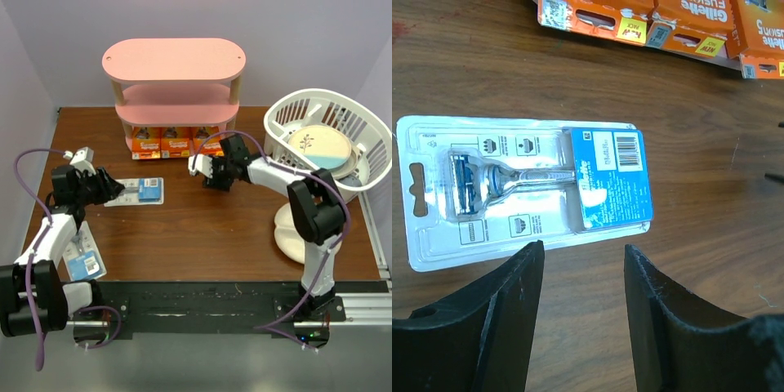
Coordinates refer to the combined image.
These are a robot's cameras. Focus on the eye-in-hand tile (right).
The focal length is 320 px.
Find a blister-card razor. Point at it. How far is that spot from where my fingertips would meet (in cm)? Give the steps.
Where the fingertips would meet: pixel (582, 251), depth ~ 14.8 cm
Blister-card razor: pixel (526, 192), depth ~ 24.5 cm
Ahead = object depth - fingertip depth = 24.5 - 14.8 = 9.7 cm
Right of the fingertips ~ -4.9 cm
Down from the fingertips ~ -2.9 cm
Straight-line distance = sqrt(ahead**2 + right**2 + down**2) = sqrt(9.7**2 + (-4.9)**2 + (-2.9)**2) = 11.2 cm
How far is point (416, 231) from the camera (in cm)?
20.6
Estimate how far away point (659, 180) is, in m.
0.318
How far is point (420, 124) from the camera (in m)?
0.214
